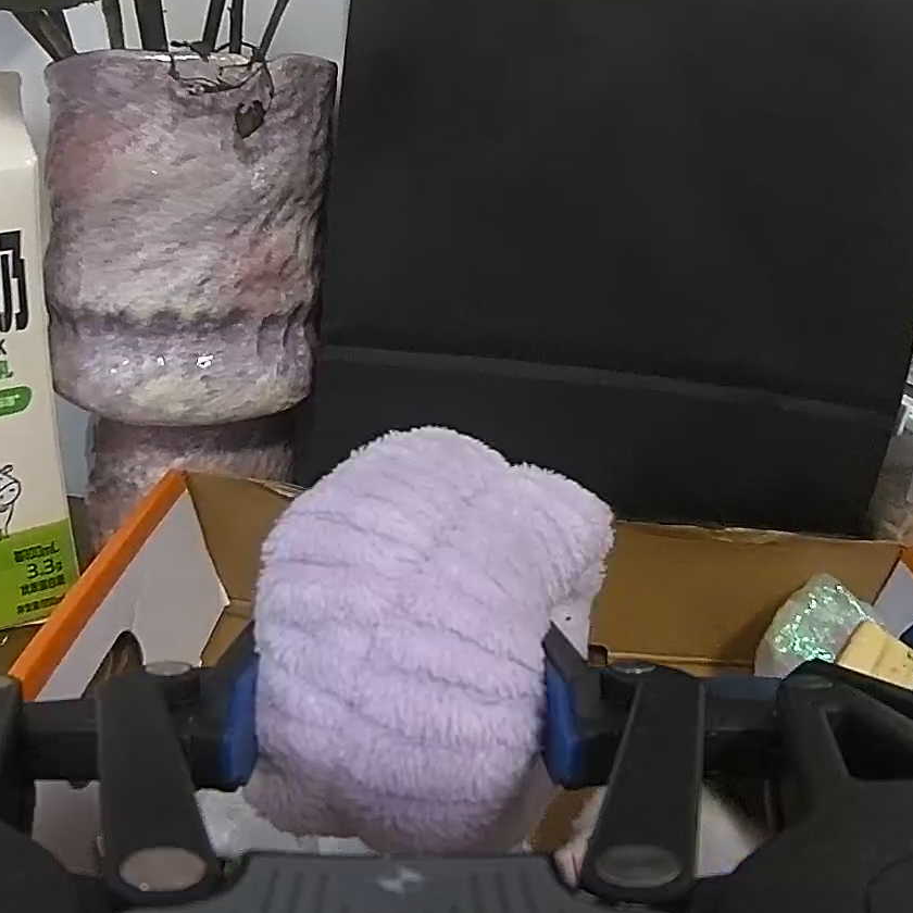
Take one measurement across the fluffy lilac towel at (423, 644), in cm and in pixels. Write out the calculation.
Physical size ≈ 4.8 cm
Edge pixels: (253, 605), (543, 673)
Size in pixels = sqrt((543 - 253)^2 + (673 - 605)^2) = 298 px
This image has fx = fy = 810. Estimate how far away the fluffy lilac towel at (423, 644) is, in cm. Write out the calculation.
Distance = focal length * physical size / size in pixels = 810 * 4.8 / 298 = 13.0 cm
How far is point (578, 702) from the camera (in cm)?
10.9
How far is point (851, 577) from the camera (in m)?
0.32
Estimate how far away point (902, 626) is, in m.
0.30
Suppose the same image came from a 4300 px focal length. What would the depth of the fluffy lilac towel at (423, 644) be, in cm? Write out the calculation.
Distance = focal length * physical size / size in pixels = 4300 * 4.8 / 298 = 69.3 cm
